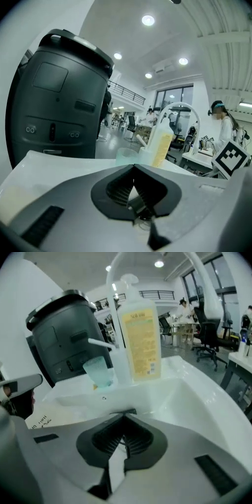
Query: Guess how far the surface at (123, 81) is from the lens. Roughly is fine. Use a full sentence.
Result: From the viewpoint of this photo, the surface at (123, 81) is 536 cm away.
Query: the surface at (76, 154) or the surface at (166, 152) nearer to camera
Use a full sentence.
Result: The surface at (76, 154) and the surface at (166, 152) differ in depth, and the closer of them is the surface at (166, 152).
Query: Please determine how far apart the surface at (146, 82) and the surface at (166, 152) are. Roughly is fine. Use a full sentence.
Result: The estimated distance from the surface at (166, 152) to the surface at (146, 82) is 687 cm.
Query: quick q: the surface at (146, 82) under 400 cm from the cam? Reply YES or NO.
Result: NO
